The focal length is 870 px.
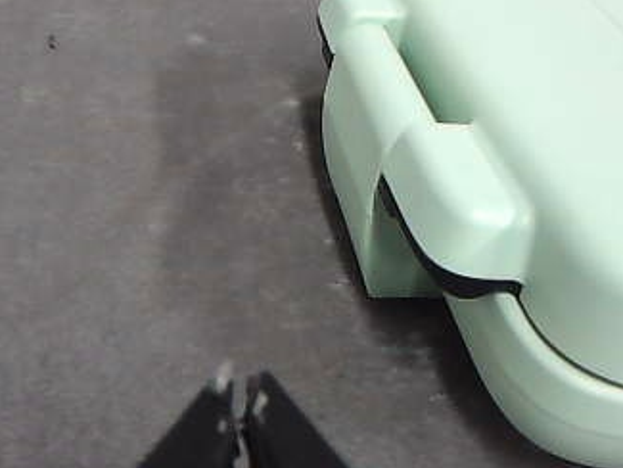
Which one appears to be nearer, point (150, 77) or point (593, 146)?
point (593, 146)

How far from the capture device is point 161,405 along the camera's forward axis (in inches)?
10.44

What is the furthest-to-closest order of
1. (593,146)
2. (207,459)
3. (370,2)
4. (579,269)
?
(370,2) → (593,146) → (579,269) → (207,459)

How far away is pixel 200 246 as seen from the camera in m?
0.33

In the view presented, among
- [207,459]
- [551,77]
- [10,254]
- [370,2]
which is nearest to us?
[207,459]

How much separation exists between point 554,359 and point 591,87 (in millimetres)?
96

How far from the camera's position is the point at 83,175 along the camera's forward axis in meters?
0.35

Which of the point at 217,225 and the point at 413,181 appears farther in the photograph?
the point at 217,225

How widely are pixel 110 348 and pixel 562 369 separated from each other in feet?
0.46

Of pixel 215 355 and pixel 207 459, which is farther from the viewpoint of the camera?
pixel 215 355

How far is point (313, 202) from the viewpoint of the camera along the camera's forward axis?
1.182 ft

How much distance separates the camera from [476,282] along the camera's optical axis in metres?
0.24

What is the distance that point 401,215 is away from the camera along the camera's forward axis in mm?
261

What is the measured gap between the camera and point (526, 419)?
24.6 cm

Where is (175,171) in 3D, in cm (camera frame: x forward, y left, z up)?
(36.3, 5.7, 2.6)

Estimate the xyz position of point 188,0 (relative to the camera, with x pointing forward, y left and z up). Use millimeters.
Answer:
(500, 72, 137)

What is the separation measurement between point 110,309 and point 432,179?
120 millimetres

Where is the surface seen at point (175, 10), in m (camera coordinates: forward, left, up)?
(0.488, 0.078, 0.128)

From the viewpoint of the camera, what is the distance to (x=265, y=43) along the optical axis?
1.549 ft

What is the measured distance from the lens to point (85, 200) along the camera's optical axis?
1.111ft

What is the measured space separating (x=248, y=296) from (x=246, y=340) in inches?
0.87

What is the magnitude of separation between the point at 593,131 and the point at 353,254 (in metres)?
0.11
